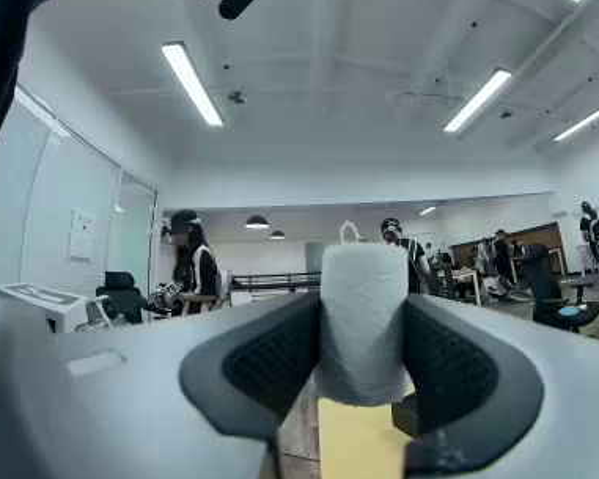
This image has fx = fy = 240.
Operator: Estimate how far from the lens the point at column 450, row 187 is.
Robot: Approximately 3.47 metres
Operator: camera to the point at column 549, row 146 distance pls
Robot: Approximately 3.07 metres
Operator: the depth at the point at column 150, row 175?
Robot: Approximately 3.28 metres
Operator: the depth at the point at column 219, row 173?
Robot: Approximately 3.69 metres
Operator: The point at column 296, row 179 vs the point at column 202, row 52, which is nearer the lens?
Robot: The point at column 202, row 52
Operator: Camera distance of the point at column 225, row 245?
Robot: Approximately 6.94 metres
